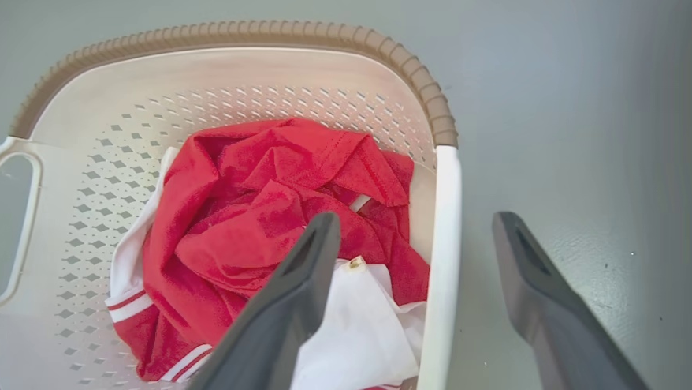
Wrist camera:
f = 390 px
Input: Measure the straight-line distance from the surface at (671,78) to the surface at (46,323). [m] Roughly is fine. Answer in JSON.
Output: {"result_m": 0.45}
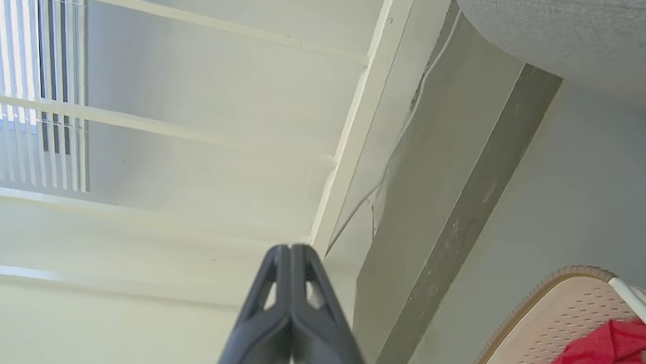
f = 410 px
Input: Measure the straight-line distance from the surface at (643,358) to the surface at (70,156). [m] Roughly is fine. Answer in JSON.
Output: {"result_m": 1.02}
